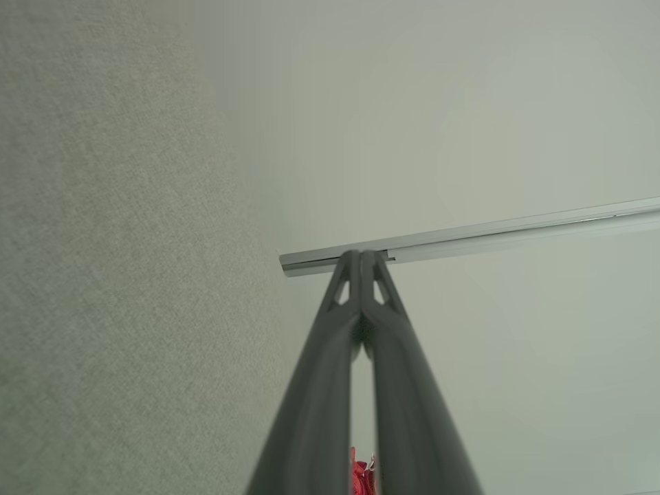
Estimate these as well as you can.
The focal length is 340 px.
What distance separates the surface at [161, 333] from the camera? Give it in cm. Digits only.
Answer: 23.0
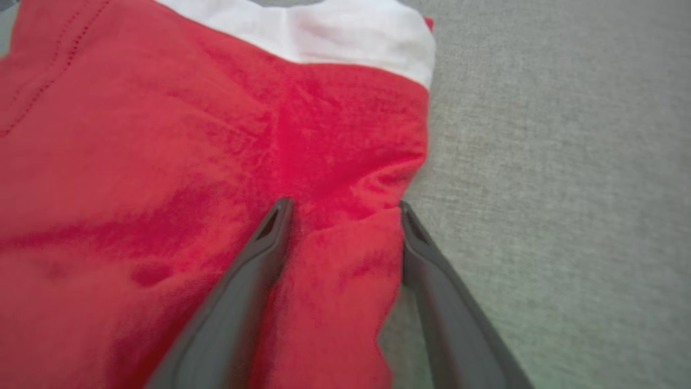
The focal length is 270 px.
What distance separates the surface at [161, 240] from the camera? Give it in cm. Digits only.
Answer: 8.8
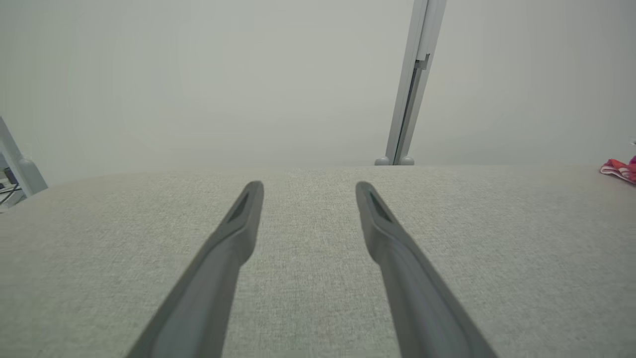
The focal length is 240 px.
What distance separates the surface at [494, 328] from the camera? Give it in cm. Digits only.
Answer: 15.3
